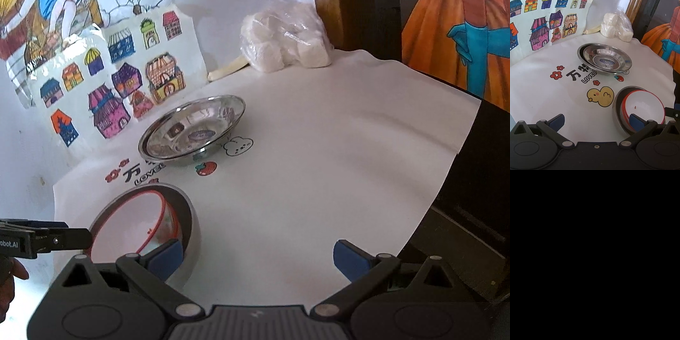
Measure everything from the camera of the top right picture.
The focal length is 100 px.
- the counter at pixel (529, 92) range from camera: 19.2 cm
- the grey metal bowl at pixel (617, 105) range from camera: 16.6 cm
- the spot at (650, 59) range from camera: 47.2 cm
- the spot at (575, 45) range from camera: 35.8 cm
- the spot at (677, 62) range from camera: 67.9 cm
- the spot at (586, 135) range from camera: 16.7 cm
